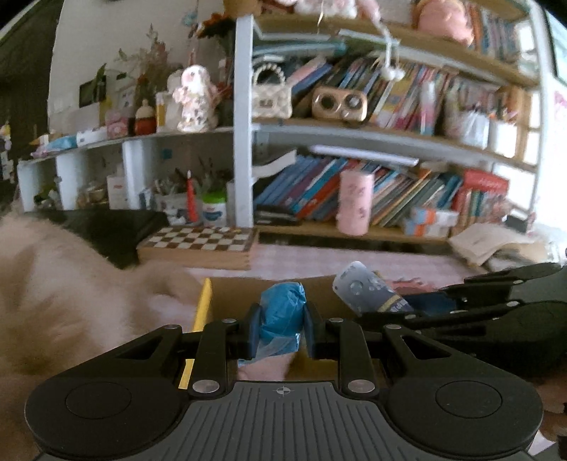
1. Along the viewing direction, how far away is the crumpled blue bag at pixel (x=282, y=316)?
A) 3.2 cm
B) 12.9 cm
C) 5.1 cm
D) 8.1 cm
B
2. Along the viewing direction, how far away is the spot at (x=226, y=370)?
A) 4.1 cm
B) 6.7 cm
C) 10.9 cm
B
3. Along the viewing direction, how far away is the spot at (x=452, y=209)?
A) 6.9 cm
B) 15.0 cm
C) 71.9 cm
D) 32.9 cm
C
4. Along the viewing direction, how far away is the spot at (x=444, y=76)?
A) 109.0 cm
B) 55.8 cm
B
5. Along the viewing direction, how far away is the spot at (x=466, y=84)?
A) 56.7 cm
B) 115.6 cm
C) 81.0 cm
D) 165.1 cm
A
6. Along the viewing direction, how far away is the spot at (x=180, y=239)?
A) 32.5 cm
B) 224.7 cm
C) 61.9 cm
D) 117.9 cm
C
